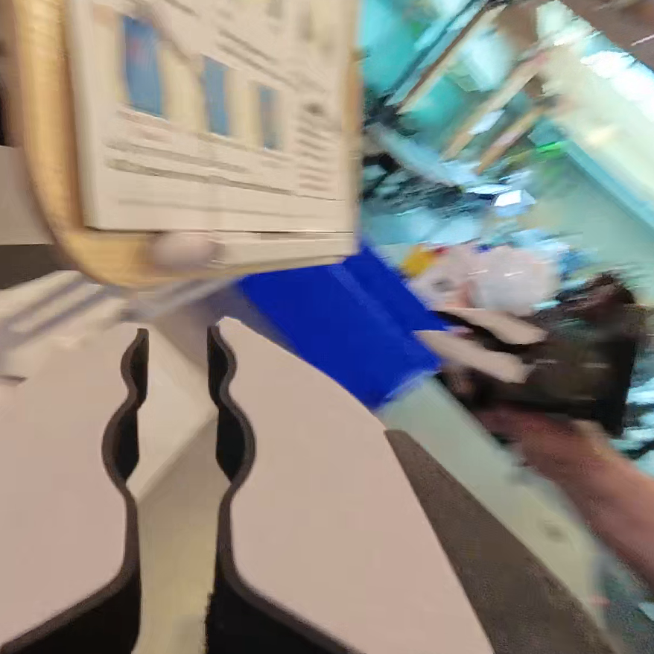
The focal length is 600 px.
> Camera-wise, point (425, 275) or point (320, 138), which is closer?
point (320, 138)
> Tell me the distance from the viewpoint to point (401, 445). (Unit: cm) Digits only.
9.5
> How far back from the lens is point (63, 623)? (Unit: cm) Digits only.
5.8
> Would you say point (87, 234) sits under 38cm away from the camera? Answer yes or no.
Yes
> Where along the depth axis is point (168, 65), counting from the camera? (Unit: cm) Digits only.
24.1
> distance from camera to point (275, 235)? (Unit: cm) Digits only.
34.0
